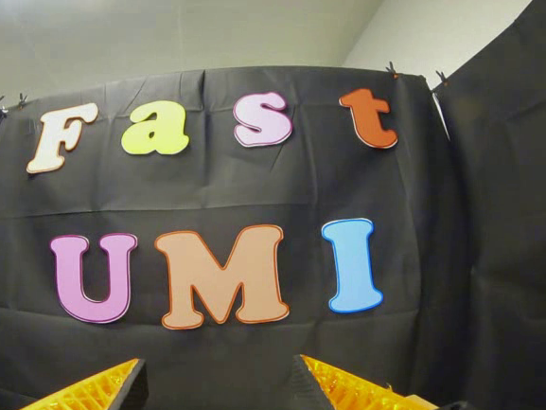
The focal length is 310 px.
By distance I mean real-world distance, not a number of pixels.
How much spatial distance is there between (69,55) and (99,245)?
2151 millimetres

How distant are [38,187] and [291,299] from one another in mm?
902

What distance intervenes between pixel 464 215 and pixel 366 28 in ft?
6.344

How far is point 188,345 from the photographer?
2.345 feet

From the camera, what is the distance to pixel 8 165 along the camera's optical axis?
2.725ft

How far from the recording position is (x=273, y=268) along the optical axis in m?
0.810

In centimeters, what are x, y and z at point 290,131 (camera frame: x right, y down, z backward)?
(6.5, -27.0, -98.6)

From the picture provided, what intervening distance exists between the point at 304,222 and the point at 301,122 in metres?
0.383

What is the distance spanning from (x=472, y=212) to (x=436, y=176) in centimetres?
19.3

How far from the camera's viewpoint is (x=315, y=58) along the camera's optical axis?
7.935 feet

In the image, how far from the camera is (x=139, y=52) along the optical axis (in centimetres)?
205.9

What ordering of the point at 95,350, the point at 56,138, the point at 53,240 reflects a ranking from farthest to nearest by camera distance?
the point at 56,138
the point at 53,240
the point at 95,350

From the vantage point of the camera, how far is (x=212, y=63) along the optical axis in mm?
2359

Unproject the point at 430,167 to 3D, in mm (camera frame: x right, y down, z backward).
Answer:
(549, -164, -985)

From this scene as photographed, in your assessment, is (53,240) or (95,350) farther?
(53,240)

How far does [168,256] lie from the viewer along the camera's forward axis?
790mm

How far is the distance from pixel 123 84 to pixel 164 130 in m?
0.335

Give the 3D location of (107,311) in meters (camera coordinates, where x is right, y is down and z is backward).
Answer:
(-0.447, 0.323, -0.720)

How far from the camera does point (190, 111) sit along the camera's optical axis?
0.992 meters

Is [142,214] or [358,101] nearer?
[142,214]

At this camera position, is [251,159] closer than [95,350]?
No

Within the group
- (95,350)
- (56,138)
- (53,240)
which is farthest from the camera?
(56,138)

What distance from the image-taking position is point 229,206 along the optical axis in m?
0.864
